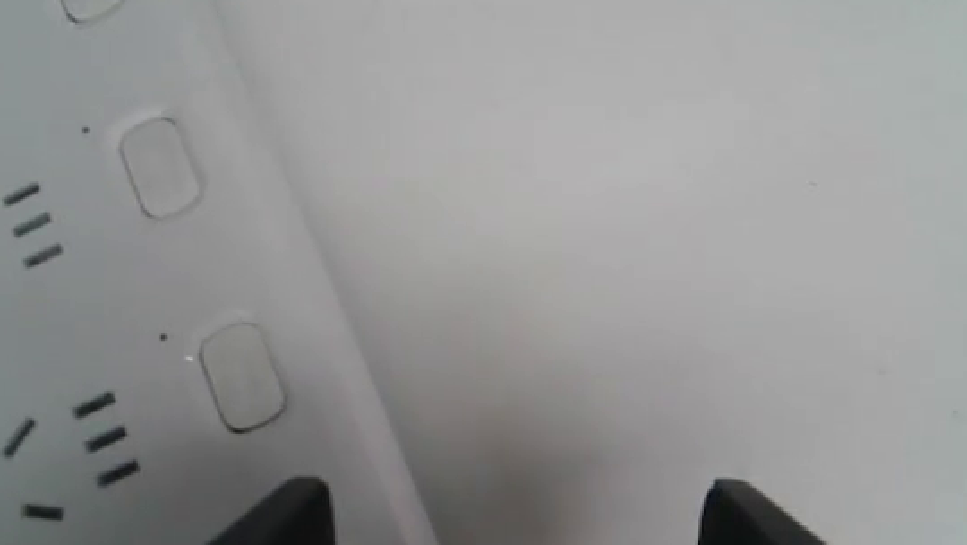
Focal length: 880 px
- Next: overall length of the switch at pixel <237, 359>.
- 0.7 inches
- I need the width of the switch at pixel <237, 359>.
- 0.4 inches
